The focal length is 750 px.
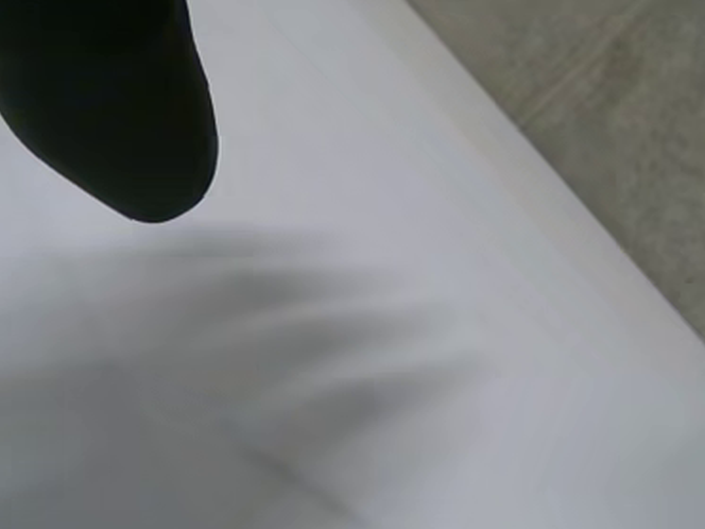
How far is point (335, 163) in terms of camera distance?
35.0 centimetres

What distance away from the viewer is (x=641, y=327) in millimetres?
511

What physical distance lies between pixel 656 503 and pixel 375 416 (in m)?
0.166

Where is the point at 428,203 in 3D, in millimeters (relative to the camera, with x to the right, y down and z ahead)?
(40, -33, 394)

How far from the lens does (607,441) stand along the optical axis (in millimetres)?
341

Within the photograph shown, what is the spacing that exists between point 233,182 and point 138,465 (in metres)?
0.133

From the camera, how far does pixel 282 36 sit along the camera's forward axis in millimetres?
423

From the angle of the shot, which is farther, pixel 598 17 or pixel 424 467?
pixel 598 17

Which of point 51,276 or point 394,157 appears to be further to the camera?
point 394,157

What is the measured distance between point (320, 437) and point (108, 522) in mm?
72

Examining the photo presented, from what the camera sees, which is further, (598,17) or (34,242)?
(598,17)

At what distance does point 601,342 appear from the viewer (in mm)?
429

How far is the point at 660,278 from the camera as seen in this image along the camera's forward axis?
0.630 meters

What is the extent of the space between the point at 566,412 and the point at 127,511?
0.223 meters

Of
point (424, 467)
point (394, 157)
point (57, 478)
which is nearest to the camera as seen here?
point (57, 478)

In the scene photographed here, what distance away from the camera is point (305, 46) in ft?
1.436

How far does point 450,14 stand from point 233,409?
0.623m

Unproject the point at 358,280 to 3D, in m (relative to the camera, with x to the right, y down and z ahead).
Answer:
(0.002, 0.006, 0.290)

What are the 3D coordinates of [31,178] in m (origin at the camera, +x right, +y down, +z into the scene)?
(-0.090, -0.024, 0.210)

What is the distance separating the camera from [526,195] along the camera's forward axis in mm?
542

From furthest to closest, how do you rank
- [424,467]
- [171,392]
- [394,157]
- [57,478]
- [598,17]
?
[598,17] → [394,157] → [424,467] → [171,392] → [57,478]

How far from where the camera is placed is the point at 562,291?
0.444m

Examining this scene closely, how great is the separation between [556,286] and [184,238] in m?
0.272
